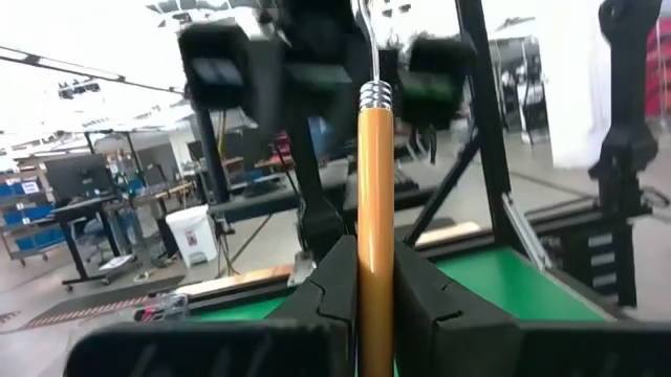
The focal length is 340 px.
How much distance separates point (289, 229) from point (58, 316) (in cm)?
239.2

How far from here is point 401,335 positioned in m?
0.076

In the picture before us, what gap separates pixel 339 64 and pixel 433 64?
0.061m

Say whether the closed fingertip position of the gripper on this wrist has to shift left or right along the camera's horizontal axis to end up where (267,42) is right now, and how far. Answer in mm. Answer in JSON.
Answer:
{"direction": "left", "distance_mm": 52}

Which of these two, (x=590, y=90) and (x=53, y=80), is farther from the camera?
(x=53, y=80)

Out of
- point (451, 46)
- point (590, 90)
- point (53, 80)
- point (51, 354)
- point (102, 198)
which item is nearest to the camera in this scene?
point (451, 46)

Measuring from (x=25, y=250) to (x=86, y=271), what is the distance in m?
1.832

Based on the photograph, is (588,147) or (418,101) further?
(588,147)

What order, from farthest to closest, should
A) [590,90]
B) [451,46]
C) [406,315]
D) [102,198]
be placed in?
[102,198] > [590,90] > [451,46] > [406,315]

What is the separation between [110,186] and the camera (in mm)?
4011

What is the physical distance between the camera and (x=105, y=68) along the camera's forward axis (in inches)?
144.30

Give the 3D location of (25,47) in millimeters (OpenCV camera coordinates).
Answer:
(-2791, -1287, 3006)

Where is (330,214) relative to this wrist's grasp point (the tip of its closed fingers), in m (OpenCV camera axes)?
(-0.025, 0.024, 0.542)

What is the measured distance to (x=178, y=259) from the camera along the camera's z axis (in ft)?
13.293

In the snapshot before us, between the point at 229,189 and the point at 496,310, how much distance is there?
3.867 ft

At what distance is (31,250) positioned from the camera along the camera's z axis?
485.8 cm

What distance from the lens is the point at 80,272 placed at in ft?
12.651

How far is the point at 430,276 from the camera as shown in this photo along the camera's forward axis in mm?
76

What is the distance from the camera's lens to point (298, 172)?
628 millimetres

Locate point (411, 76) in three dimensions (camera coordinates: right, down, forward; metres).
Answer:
(0.048, -0.076, 0.224)

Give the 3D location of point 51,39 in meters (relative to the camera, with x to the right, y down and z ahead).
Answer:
(-2.688, -1.431, 3.153)

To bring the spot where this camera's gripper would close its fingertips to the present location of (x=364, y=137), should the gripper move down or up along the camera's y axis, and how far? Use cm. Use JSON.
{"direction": "up", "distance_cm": 3.3}

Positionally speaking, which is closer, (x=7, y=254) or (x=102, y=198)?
(x=102, y=198)

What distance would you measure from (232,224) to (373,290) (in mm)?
1126

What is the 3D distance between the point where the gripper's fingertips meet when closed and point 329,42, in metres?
0.159

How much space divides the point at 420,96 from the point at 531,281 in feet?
1.419

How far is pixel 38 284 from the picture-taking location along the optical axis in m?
4.304
